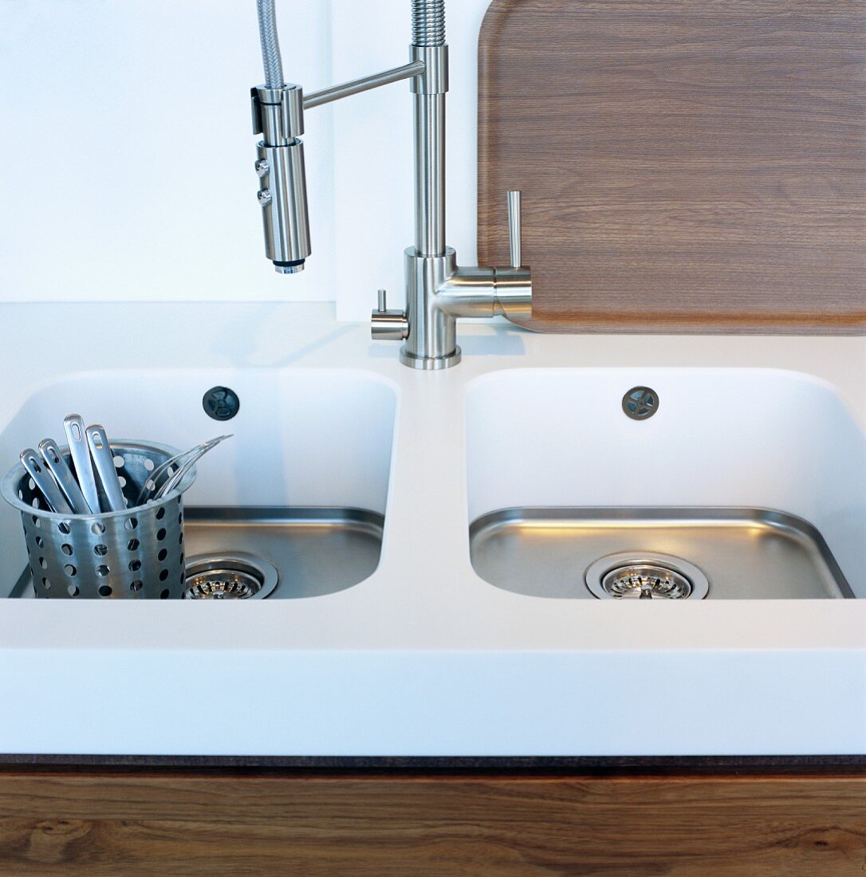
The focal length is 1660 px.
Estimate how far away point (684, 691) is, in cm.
114.0
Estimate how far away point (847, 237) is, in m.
1.58
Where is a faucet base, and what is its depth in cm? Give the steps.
Location: (430, 360)
Edges: (400, 359), (460, 359)
Size in the image = 460 - 400 = 60 px
Physical size ≈ 5.5 cm
Depth = focal length · physical size / size in the image = 1660 · 5.5 / 60 = 152.2 cm
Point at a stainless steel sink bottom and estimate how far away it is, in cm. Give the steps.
Location: (656, 534)
Edges: (470, 542), (832, 558)
Size in the image = √((832 - 470)² + (558 - 542)²) = 362 px
Physical size ≈ 34.0 cm
Depth = focal length · physical size / size in the image = 1660 · 34.0 / 362 = 155.9 cm
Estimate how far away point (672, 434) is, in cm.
155.6
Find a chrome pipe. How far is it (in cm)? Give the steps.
Location: (429, 175)
Edges: (429, 96), (429, 255)
Size in the image = 255 - 96 = 159 px
Physical size ≈ 14.1 cm
Depth = focal length · physical size / size in the image = 1660 · 14.1 / 159 = 147.2 cm
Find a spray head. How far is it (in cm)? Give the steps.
Location: (282, 175)
Edges: (276, 88), (289, 272)
Size in the image = √((289 - 276)² + (272 - 88)²) = 184 px
Physical size ≈ 15.2 cm
Depth = focal length · physical size / size in the image = 1660 · 15.2 / 184 = 137.1 cm
